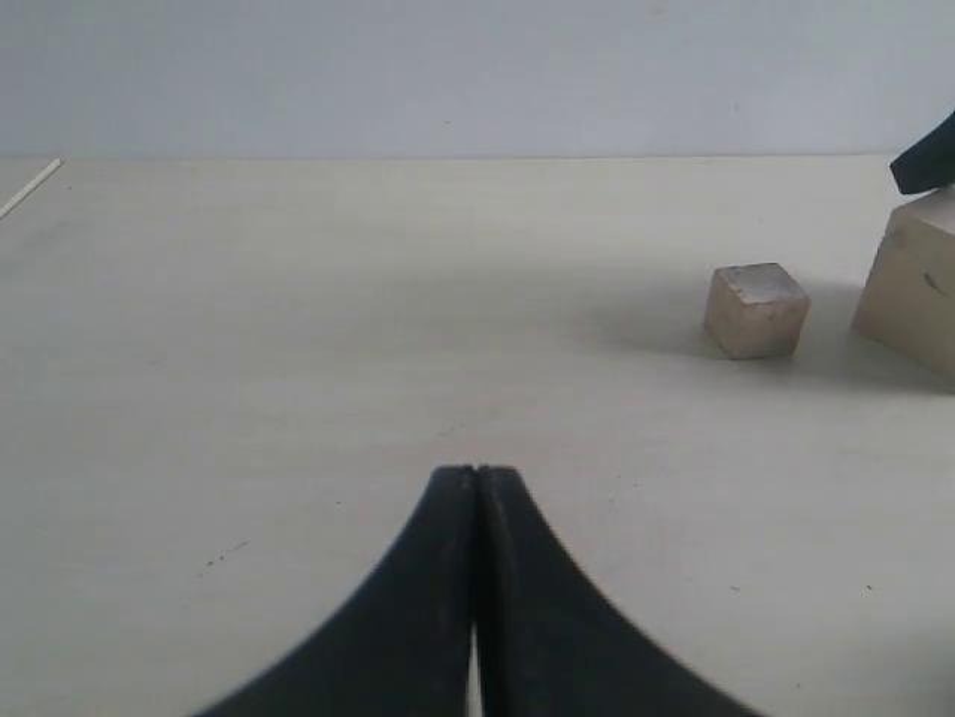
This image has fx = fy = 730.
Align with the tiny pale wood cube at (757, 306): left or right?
Right

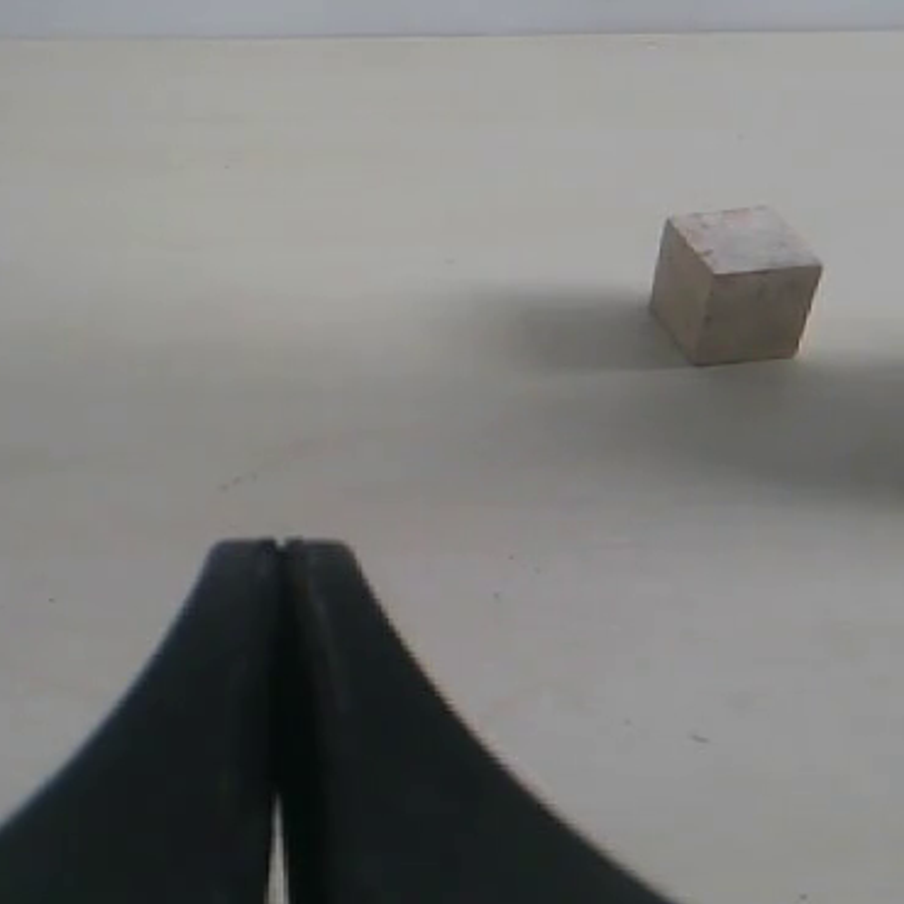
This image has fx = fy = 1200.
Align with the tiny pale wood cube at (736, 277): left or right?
Right

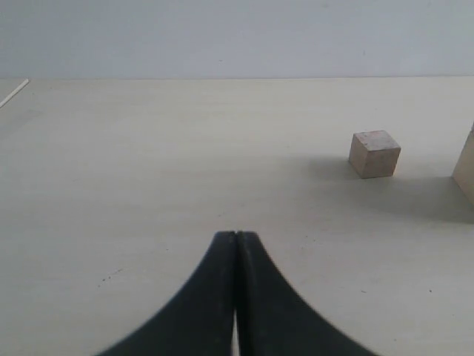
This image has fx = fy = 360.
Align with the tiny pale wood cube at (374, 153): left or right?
Right

